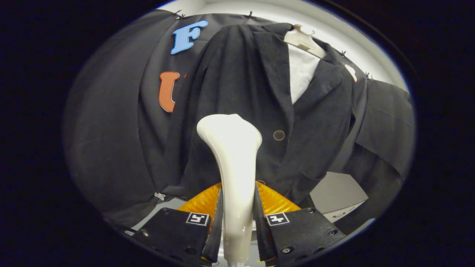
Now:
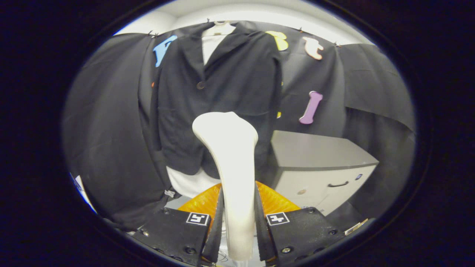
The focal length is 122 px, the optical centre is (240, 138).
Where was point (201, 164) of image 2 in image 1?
hidden
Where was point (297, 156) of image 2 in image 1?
[328, 204]
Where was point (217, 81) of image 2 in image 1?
[302, 130]
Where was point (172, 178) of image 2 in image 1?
hidden
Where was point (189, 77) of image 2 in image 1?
[265, 109]
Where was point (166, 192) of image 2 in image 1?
[156, 194]
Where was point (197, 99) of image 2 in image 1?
[269, 150]
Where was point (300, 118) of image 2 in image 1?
hidden
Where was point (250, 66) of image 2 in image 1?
[337, 118]
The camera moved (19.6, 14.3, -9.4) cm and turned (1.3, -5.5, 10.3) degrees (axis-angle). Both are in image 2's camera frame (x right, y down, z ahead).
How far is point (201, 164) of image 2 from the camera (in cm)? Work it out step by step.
In image 1: hidden, so can't triangulate
Depth ≈ 36.5 cm
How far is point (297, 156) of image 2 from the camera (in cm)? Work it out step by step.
In image 1: (328, 204)
Lens distortion: too large to triangulate
Depth ≈ 32.2 cm
